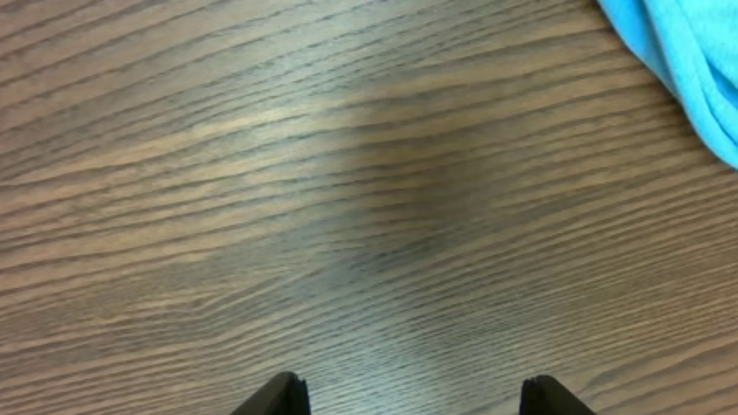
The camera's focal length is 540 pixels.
the surface at (682, 189) distance to camera (cm)	23.0
line length the surface at (709, 70) to the surface at (73, 291) (cm)	28.0
the surface at (73, 291) distance from viewpoint (cm)	24.6
the surface at (300, 139) distance from viewpoint (cm)	22.8
